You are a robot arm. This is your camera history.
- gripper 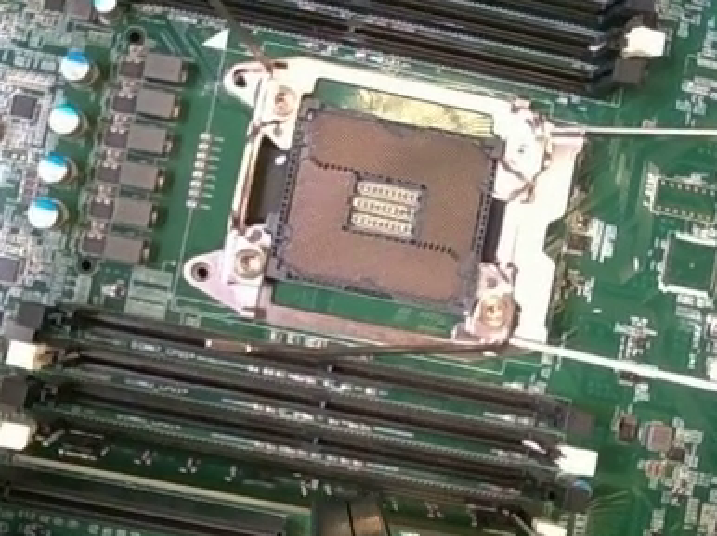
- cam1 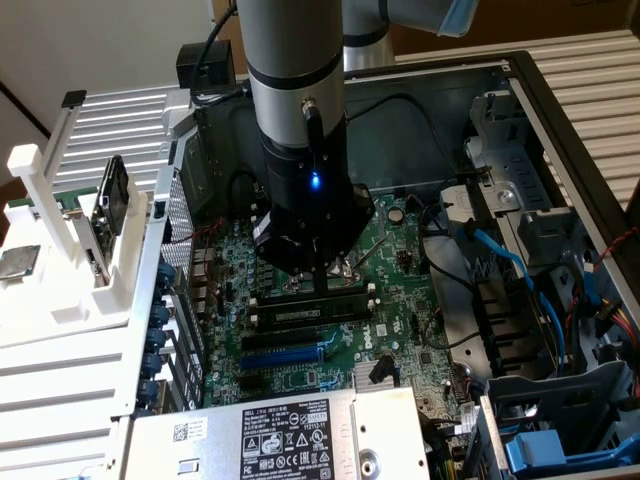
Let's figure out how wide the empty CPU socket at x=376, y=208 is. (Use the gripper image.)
roughly 0.059 meters
